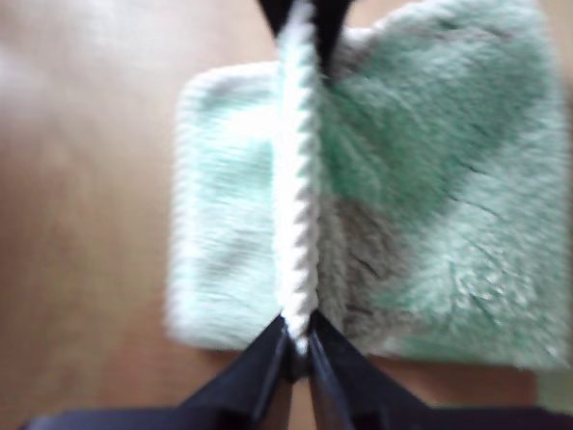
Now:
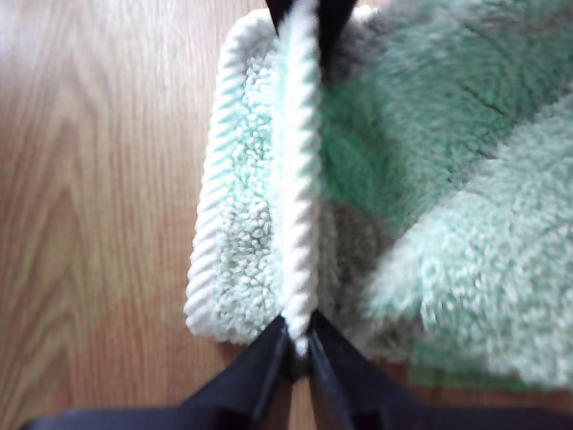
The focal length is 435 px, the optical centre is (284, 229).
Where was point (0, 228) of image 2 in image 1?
[2, 259]
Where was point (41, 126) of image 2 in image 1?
[36, 169]
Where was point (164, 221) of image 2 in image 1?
[146, 249]
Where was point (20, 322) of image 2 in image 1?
[24, 341]
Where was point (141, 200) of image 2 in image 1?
[126, 231]
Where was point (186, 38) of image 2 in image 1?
[160, 92]
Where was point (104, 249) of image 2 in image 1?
[95, 274]
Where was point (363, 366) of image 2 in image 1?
on the gripper
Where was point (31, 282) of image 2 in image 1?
[32, 305]
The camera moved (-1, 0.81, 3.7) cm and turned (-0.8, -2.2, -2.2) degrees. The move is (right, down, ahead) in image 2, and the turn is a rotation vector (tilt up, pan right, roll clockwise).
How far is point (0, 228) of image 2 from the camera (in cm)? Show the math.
Same point in image 1: (2, 259)
Lens distortion: small
Without the rotation = (2, 259) rotated by (0.8, 2.2, 2.2) degrees = (25, 242)
Disparity in x = 25 − 0 = 25 px
Pixels from centre = 25 − 284 = -259 px
Depth = (focal length × move right − pixels from centre × move ahead) ÷ disparity = (435 × (-1) − (-259) × 3.7) ÷ 25 = (-435 − (-958.3)) ÷ 25 = 523.3 ÷ 25 = 20.9 cm
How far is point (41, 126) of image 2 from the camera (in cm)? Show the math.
Same point in image 1: (36, 169)
Lens distortion: small
Without the rotation = (36, 169) rotated by (0.8, 2.2, 2.2) degrees = (60, 155)
Disparity in y = 155 − 126 = 29 px
Pixels from centre = 155 − 229 = -74 px
Depth = (focal length × move down − pixels from centre × move ahead) ÷ disparity = (435 × 0.81 − (-74) × 3.7) ÷ 29 = (352.35 − (-273.8)) ÷ 29 = 626.15 ÷ 29 = 21.6 cm
